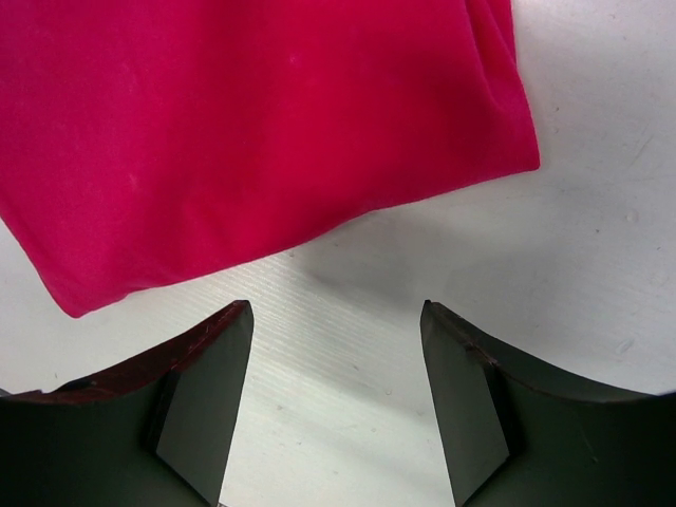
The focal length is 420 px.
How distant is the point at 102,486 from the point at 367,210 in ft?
0.346

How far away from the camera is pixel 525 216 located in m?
0.140

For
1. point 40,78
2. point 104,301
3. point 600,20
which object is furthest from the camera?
point 104,301

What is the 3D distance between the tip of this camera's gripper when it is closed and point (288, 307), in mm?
41

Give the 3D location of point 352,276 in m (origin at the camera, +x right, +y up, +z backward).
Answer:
(0.007, -0.010, -0.169)

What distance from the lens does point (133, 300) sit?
0.690 feet

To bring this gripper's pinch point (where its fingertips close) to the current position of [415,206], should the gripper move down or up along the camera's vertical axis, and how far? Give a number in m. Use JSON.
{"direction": "up", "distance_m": 0.037}

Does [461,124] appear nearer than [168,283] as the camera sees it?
Yes

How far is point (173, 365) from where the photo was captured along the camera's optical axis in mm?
87

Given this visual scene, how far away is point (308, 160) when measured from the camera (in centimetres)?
13.6

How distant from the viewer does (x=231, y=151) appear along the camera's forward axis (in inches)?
5.47

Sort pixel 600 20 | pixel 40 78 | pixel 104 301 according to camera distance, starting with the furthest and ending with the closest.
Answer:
1. pixel 104 301
2. pixel 40 78
3. pixel 600 20

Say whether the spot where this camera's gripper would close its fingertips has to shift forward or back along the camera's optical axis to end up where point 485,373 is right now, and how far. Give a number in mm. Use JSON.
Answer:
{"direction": "back", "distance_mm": 67}

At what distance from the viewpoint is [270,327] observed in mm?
193

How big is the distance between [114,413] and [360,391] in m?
0.146

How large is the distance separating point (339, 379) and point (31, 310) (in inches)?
7.28

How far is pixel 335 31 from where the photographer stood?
118 millimetres

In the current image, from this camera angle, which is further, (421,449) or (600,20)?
(421,449)

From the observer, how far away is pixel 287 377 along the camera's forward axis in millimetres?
202

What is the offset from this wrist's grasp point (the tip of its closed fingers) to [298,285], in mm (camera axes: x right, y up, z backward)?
(-15, 6, -29)

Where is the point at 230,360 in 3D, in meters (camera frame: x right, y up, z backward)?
(-0.030, -0.032, -0.122)

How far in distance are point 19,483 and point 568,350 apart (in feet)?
0.544

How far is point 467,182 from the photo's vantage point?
0.131 meters

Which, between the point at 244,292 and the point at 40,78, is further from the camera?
the point at 244,292

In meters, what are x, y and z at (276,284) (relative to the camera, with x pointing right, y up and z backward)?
(-0.025, -0.014, -0.181)

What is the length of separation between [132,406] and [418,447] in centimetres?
16.6

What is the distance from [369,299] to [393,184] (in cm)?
5.5
